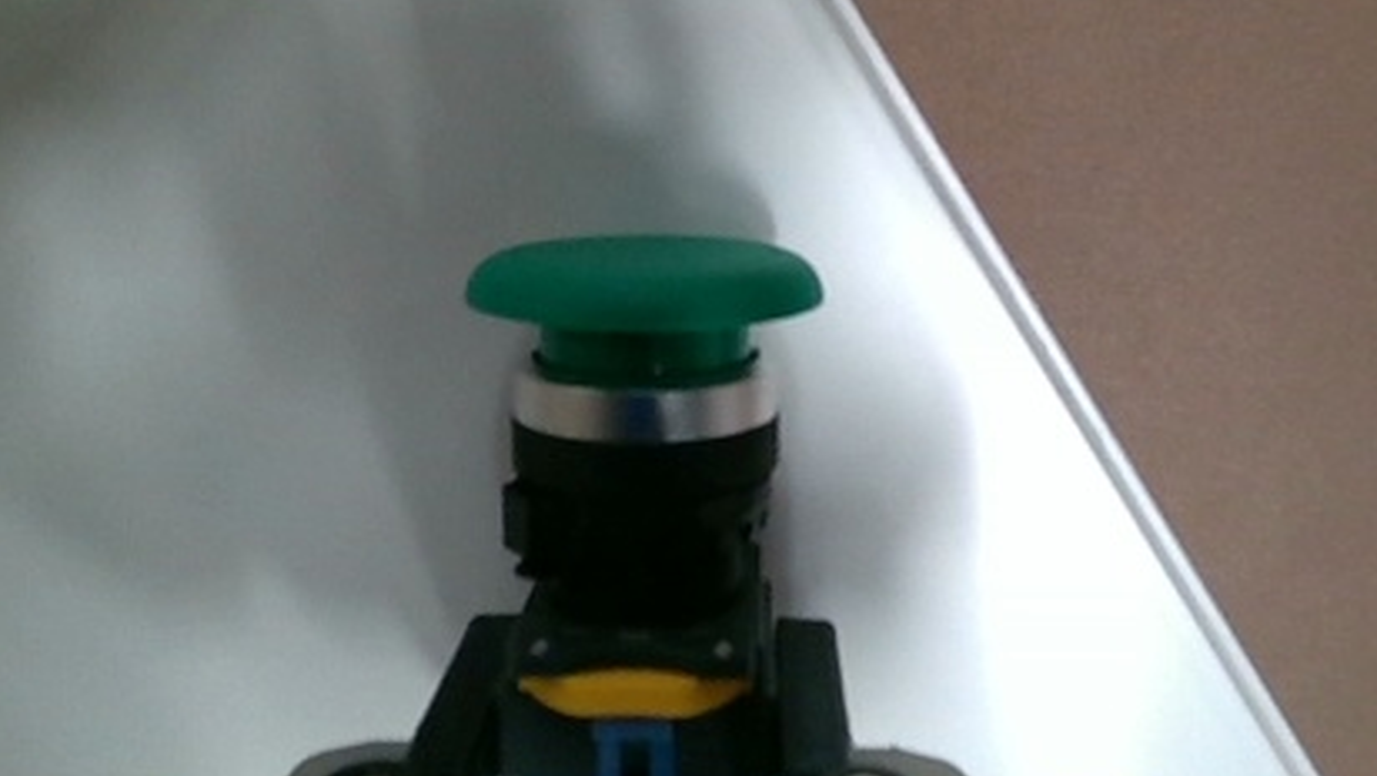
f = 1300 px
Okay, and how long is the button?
approx. 0.033 m
